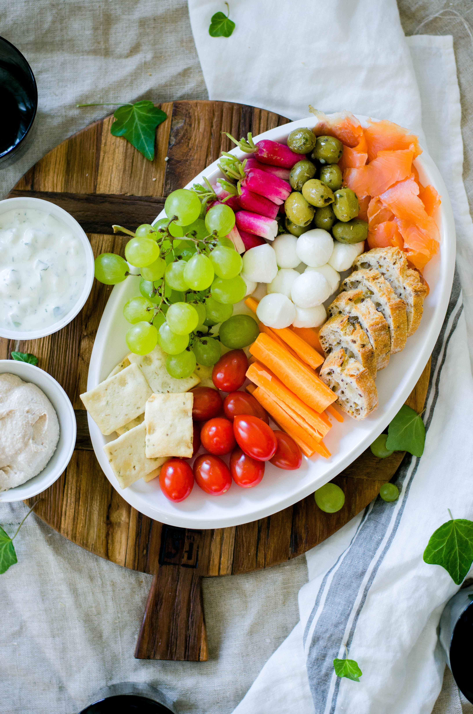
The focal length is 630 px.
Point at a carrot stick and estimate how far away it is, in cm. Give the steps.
Pixel: (292, 373)
Endpoints: (255, 340), (328, 405)
Size in the image = √((328 − 255)² + (405 − 340)²) = 98 px
Physical size ≈ 7.1 cm
Distance from the camera = focal length × physical size / size in the image = 630 × 7.1 / 98 = 45.6 cm
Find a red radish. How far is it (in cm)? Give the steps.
Pixel: (268, 151)
Endpoints: (226, 135), (299, 161)
Size in the image = √((299 − 226)² + (161 − 135)²) = 77 px
Physical size ≈ 5.6 cm
Distance from the camera = focal length × physical size / size in the image = 630 × 5.6 / 77 = 45.8 cm
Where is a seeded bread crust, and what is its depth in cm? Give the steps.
Pixel: (397, 280)
Endpoints: (374, 248), (421, 316)
Size in the image = √((421 − 374)² + (316 − 248)²) = 83 px
Physical size ≈ 6.0 cm
Distance from the camera = focal length × physical size / size in the image = 630 × 6.0 / 83 = 45.5 cm
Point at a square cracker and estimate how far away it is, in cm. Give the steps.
Pixel: (117, 399)
Endpoints: (93, 420), (143, 377)
Size in the image = √((143 − 93)² + (420 − 377)²) = 66 px
Physical size ≈ 4.8 cm
Distance from the camera = focal length × physical size / size in the image = 630 × 4.8 / 66 = 45.8 cm
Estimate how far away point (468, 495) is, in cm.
47.2
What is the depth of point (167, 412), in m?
0.455
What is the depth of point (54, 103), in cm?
51.2
